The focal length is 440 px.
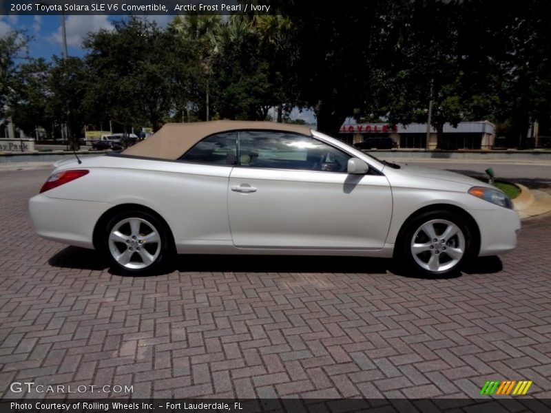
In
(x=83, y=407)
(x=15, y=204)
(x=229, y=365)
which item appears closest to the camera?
(x=83, y=407)

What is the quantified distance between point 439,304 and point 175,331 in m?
2.31

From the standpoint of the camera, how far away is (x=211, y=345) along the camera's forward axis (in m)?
3.14

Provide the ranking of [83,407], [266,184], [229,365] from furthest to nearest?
1. [266,184]
2. [229,365]
3. [83,407]

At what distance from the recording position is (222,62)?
1850cm

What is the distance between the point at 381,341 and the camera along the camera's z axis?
323 cm

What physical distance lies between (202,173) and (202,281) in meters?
1.11

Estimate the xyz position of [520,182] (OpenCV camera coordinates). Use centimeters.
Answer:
(782, -78, 1398)

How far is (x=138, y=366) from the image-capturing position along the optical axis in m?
2.86

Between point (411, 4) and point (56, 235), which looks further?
point (411, 4)

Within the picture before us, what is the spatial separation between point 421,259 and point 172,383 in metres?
2.95

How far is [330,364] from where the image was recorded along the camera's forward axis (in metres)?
2.91

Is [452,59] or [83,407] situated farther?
[452,59]

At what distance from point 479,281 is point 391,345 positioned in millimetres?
1912

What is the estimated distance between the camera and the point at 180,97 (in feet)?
81.3

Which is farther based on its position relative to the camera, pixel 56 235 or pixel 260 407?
pixel 56 235

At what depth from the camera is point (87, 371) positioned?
2.80 meters

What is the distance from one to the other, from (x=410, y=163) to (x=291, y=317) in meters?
21.8

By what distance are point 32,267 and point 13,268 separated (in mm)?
186

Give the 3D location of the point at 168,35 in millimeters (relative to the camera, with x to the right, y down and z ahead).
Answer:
(-6169, -9858, 25219)

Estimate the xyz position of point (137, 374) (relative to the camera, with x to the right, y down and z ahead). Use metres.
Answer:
(-0.87, 1.06, 2.76)

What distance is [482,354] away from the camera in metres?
3.04

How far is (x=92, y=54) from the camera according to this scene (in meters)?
26.0
